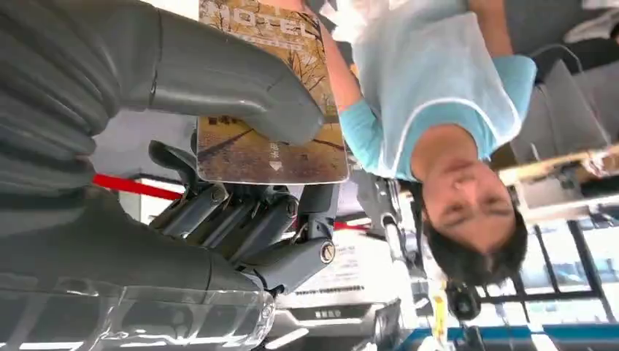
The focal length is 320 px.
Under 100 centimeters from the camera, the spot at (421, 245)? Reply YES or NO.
NO.

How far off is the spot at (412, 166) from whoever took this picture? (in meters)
0.699 meters.

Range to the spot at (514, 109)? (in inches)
25.4 inches.

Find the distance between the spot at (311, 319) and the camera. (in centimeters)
735.2 centimeters.

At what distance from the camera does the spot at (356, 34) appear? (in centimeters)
84.0 centimeters.

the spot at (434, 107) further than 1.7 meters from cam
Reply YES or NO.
NO.

